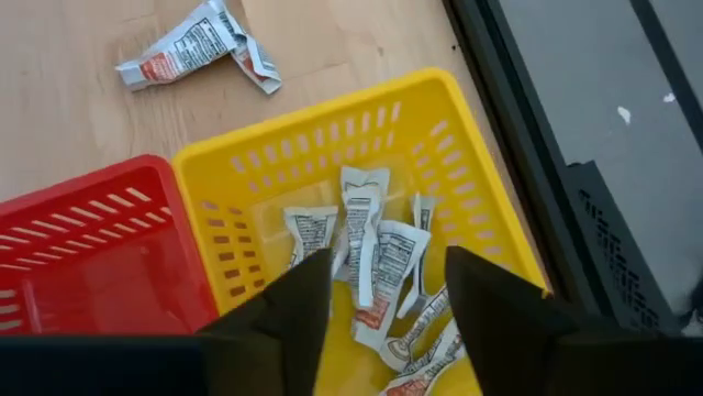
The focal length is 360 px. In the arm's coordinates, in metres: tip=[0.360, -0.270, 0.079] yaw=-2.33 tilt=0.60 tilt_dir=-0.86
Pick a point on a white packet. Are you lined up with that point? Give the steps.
White packet: pixel (403, 240)
Where the gripper would land, going straight down: (367, 269)
Offset right in the picture: about 0.017 m
Offset up in the picture: about 0.014 m
Picture right, in the arm's axes = (cos(yaw), sin(yaw)) = (cos(-2.33), sin(-2.33)) = (-0.688, -0.725)
Picture up, in the arm's axes = (-sin(yaw), cos(yaw)) = (0.725, -0.688)
Move = offset right * picture right + offset up * picture up = 0.017 * (-0.688, -0.725) + 0.014 * (0.725, -0.688) = (-0.002, -0.022) m
New position = tip + move = (0.360, -0.270) + (-0.002, -0.022) = (0.358, -0.292) m
Length of the move = sqrt((-0.002)^2 + (-0.022)^2) = 0.022 m
Lined up (within 0.02 m)? 0.022 >= 0.02, so no
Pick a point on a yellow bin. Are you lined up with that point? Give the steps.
Yellow bin: pixel (399, 127)
Where the gripper would land, going straight down: (367, 269)
Offset right in the picture: about 0.013 m
Offset up in the picture: about 0.062 m
Picture right, in the arm's axes = (cos(yaw), sin(yaw)) = (cos(-2.33), sin(-2.33)) = (-0.688, -0.725)
Picture up, in the arm's axes = (-sin(yaw), cos(yaw)) = (0.725, -0.688)
Move = offset right * picture right + offset up * picture up = 0.013 * (-0.688, -0.725) + 0.062 * (0.725, -0.688) = (0.036, -0.052) m
New position = tip + move = (0.360, -0.270) + (0.036, -0.052) = (0.396, -0.322) m
Length of the move = sqrt(0.036^2 + (-0.052)^2) = 0.063 m
Lined up (within 0.02 m)? 0.063 >= 0.02, so no
